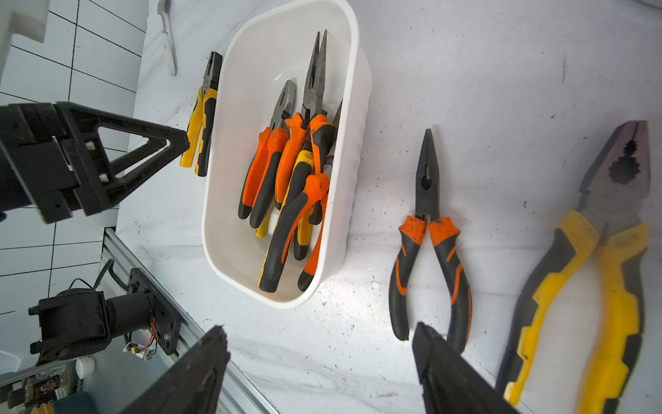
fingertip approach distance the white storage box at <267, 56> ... 237 mm.
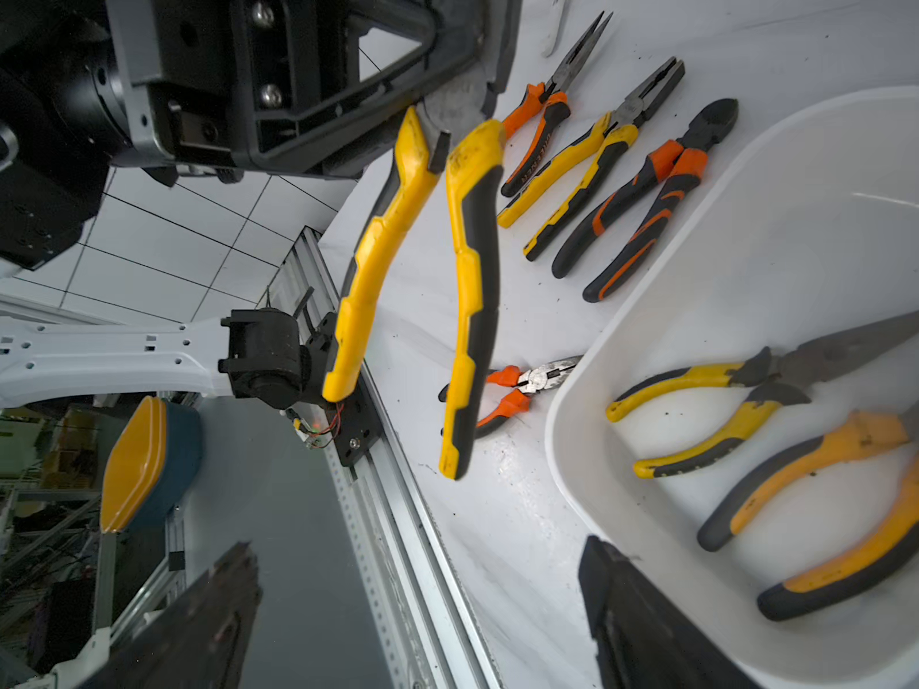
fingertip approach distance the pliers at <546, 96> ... 389 mm.
